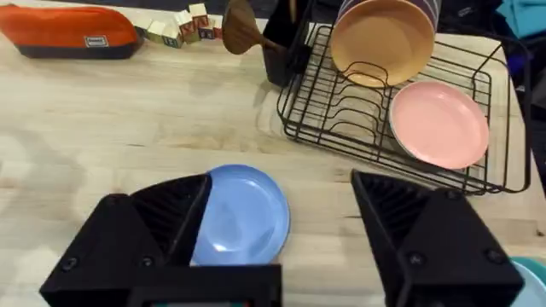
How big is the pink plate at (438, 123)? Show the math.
Physical size ≈ 18.1 cm
Edge pixels: (390, 107), (488, 140)
Size in the image = √((488 - 390)² + (140 - 107)²) = 103 px
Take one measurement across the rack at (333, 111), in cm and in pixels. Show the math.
Physical size ≈ 48.8 cm
Edge pixels: (279, 97), (522, 123)
Size in the image = √((522 - 279)² + (123 - 97)²) = 244 px
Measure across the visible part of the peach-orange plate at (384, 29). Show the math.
Physical size ≈ 17.5 cm
Edge pixels: (331, 43), (433, 43)
Size in the image = 433 - 331 = 102 px
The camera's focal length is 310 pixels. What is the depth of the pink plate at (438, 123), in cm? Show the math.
Depth = focal length · physical size / size in the image = 310 · 18.1 / 103 = 54.5 cm
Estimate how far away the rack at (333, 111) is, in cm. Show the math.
Depth = focal length · physical size / size in the image = 310 · 48.8 / 244 = 62.0 cm
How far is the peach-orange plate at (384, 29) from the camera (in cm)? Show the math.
Depth = focal length · physical size / size in the image = 310 · 17.5 / 102 = 53.2 cm
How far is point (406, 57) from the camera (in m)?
0.57
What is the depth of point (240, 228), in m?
0.51
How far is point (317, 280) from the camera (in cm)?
48.7
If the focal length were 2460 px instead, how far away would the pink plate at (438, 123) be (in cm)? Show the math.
Depth = focal length · physical size / size in the image = 2460 · 18.1 / 103 = 432.3 cm
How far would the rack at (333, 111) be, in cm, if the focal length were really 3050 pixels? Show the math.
Depth = focal length · physical size / size in the image = 3050 · 48.8 / 244 = 610.0 cm
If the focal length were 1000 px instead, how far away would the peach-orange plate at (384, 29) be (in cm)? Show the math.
Depth = focal length · physical size / size in the image = 1000 · 17.5 / 102 = 171.6 cm
